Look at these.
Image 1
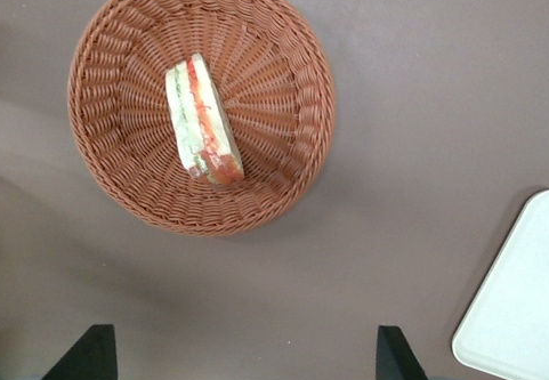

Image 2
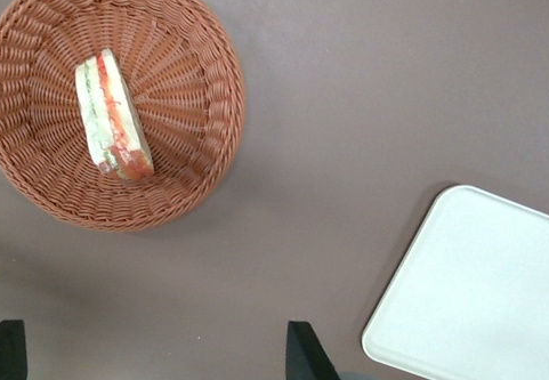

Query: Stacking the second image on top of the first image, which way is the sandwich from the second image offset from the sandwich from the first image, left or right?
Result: left
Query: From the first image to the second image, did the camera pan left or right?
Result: right
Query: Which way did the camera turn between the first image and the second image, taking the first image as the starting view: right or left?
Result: right
